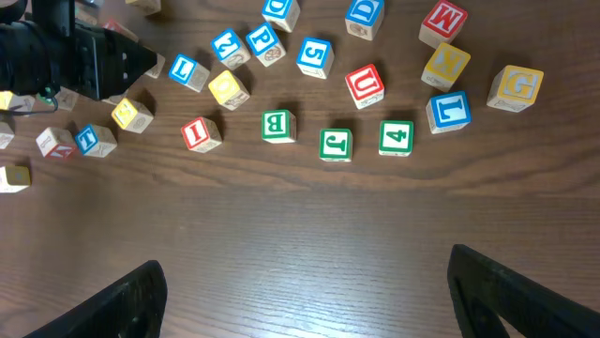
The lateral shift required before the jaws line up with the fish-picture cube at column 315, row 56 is 1.7 cm to the right.
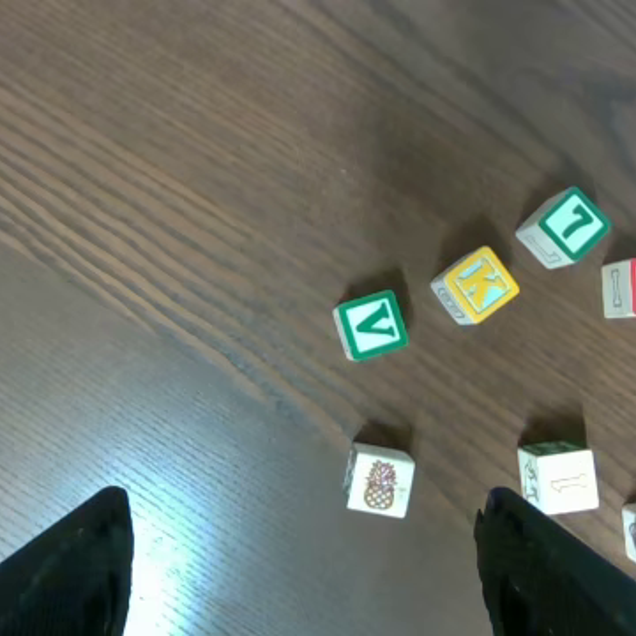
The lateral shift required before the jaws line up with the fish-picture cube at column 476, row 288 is 9.1 cm to the right.
